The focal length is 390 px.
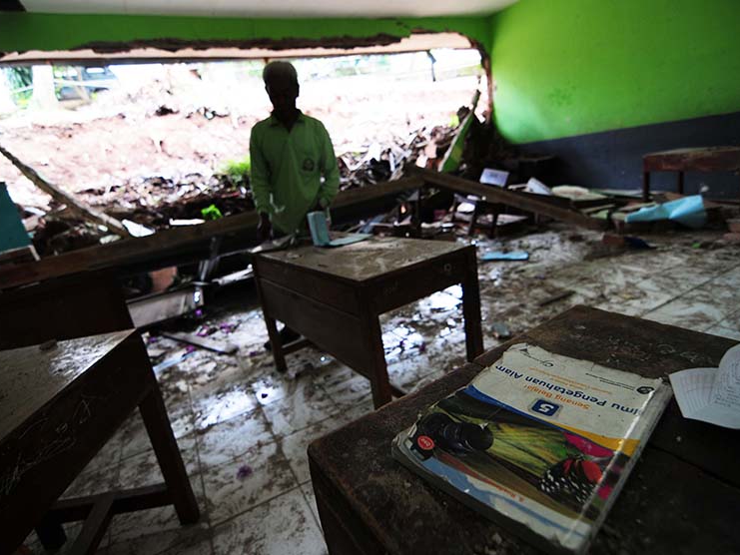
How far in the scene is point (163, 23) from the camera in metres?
4.99

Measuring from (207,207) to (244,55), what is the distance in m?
2.30

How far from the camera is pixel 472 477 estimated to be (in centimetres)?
58

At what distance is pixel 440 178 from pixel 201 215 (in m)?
3.32

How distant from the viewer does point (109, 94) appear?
6.45 meters

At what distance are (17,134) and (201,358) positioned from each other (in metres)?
4.91

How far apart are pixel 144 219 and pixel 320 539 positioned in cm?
483

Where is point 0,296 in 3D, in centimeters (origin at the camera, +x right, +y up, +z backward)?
(-213, -11, -223)

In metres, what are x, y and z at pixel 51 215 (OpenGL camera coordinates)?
(-3.86, 0.76, -4.68)

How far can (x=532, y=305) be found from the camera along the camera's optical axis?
11.0 feet

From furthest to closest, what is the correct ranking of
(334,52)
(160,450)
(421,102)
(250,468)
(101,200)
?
(421,102) → (334,52) → (101,200) → (250,468) → (160,450)

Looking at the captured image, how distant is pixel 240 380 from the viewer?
9.48 ft

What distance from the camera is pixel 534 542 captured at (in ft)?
1.64

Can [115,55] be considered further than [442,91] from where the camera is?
No

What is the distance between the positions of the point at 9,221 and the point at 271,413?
103 inches

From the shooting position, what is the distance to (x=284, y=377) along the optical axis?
285 cm

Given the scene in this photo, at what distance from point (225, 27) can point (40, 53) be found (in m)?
2.19

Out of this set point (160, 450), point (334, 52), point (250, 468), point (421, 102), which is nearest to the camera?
point (160, 450)

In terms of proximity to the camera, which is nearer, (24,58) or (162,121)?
(24,58)

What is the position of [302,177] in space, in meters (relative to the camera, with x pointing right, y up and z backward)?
(-0.51, 0.76, -2.93)

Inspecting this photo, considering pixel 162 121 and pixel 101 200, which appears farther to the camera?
pixel 162 121

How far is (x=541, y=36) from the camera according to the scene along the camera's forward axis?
6.61 m

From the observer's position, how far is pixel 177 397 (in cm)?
278
